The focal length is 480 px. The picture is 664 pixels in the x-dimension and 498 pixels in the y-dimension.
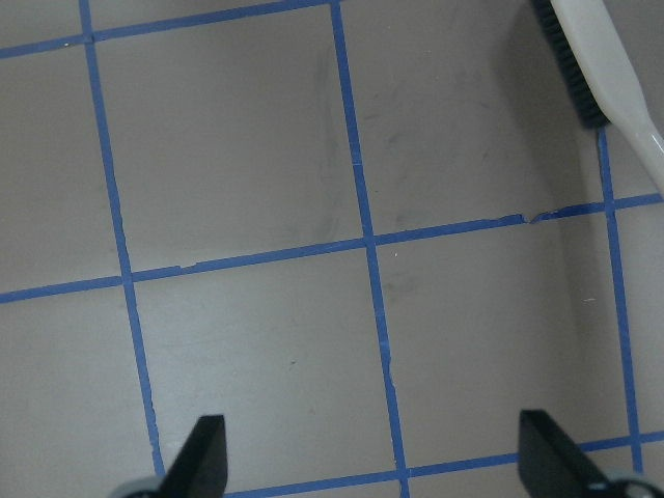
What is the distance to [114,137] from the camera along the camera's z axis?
473 mm

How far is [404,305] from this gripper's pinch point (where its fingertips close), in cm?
32.7

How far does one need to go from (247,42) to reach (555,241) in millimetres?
362

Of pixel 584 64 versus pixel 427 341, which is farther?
pixel 427 341

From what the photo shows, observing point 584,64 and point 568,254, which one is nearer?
point 584,64

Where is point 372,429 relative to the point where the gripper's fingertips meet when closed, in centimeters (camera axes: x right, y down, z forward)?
(2.5, 12.7, 32.9)

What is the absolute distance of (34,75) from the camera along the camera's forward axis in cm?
47.0

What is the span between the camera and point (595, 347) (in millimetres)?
482

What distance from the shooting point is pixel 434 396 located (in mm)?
487

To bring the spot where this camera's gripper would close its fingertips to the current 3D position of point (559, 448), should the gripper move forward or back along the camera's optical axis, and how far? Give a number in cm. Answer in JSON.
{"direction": "back", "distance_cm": 3.9}

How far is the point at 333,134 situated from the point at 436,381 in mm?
268

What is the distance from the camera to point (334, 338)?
484mm

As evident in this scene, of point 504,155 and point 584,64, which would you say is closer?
point 584,64

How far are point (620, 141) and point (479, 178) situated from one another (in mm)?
143

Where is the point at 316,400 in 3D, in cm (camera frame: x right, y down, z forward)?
(-2.2, 15.8, 48.8)

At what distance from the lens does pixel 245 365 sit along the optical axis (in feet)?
1.597

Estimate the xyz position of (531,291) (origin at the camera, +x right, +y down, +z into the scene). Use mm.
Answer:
(193, 45, 480)

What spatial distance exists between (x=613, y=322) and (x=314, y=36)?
411mm

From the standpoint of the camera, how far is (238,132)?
0.473m

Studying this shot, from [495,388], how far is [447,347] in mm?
65

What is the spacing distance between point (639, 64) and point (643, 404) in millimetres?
339

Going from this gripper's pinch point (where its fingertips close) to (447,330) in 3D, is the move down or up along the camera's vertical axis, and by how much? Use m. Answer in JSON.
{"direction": "down", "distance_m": 0.025}

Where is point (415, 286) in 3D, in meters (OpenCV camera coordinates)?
(0.077, 0.041, 0.481)

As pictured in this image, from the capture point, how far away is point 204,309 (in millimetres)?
484

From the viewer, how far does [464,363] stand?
1.589ft
